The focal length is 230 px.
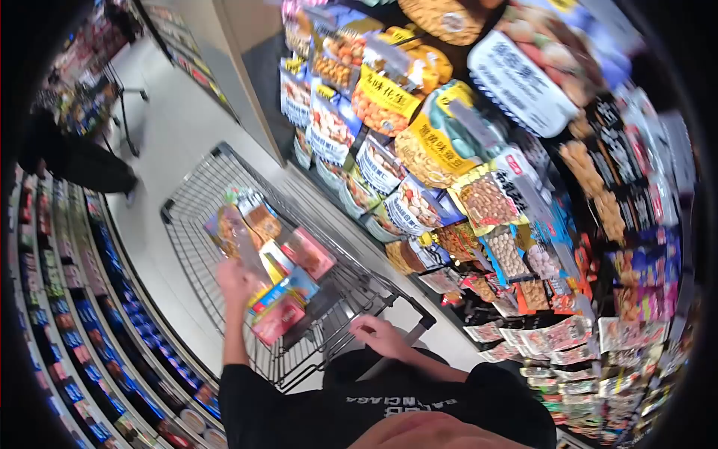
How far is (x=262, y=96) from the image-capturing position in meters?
0.89

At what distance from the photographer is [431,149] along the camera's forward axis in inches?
17.67

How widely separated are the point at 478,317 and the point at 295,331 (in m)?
0.98

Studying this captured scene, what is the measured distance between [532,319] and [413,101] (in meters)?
0.73

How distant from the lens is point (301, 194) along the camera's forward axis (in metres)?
1.39

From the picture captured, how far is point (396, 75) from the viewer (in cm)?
38.5

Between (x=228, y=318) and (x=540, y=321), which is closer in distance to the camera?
(x=228, y=318)

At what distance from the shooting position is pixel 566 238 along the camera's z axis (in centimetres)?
34.1

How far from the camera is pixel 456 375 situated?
379 millimetres

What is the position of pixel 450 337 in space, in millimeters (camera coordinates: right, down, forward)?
(847, 945, 1854)

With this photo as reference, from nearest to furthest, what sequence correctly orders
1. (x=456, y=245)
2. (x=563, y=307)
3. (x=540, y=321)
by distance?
(x=563, y=307)
(x=540, y=321)
(x=456, y=245)

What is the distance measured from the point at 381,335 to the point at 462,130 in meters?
0.44

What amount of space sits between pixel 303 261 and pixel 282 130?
723 millimetres

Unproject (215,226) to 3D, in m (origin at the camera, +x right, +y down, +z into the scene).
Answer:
(-0.599, -0.034, 0.829)

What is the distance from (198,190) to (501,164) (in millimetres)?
959

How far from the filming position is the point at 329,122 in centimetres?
71.4

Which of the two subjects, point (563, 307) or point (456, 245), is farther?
point (456, 245)

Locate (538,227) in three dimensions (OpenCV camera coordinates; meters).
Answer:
(0.392, -0.016, 0.387)

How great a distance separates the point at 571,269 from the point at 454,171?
335mm

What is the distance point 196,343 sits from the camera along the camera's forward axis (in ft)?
4.13

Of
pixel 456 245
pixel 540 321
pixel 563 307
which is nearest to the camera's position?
pixel 563 307

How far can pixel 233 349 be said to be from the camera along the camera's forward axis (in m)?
0.41
